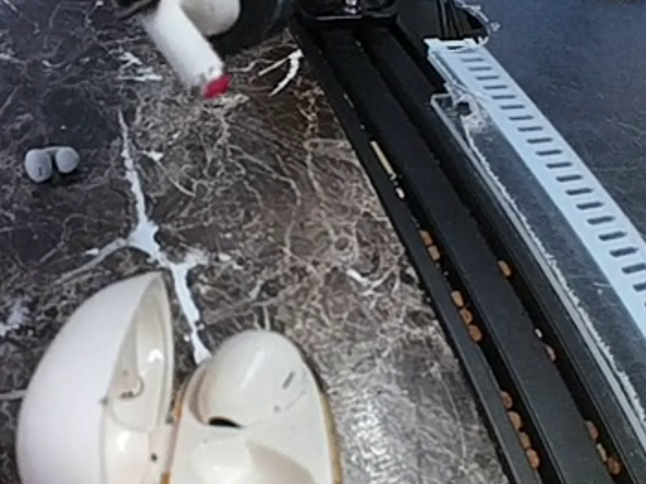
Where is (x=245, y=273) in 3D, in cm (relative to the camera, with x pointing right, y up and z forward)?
(-3.2, -1.3, 26.2)

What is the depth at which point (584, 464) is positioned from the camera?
0.700ft

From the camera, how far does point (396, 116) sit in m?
0.353

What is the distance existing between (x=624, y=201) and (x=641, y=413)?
132mm

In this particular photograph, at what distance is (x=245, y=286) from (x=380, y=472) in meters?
0.094

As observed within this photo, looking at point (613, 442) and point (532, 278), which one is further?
point (532, 278)

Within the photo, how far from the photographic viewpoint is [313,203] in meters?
0.296

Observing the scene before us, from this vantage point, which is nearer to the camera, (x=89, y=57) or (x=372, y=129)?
(x=372, y=129)

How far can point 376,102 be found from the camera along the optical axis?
362mm

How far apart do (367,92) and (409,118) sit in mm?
29

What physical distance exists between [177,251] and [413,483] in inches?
5.40

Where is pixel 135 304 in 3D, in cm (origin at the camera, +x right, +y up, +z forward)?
(-2.7, -0.9, 8.9)

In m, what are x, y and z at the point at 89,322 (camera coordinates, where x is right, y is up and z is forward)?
(-0.032, -0.011, 0.082)

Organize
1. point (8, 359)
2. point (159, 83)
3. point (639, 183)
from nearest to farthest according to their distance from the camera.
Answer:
point (8, 359), point (639, 183), point (159, 83)

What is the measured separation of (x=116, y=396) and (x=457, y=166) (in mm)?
273

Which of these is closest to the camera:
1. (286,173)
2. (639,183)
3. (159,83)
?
(286,173)

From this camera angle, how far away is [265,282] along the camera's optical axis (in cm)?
26.0

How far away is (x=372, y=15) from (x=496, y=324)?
26.0 centimetres

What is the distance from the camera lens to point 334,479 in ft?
0.250

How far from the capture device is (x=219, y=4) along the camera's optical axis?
90 mm

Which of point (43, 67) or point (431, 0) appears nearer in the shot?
point (43, 67)

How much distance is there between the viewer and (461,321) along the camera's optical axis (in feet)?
0.838

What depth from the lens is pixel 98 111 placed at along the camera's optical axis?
332mm
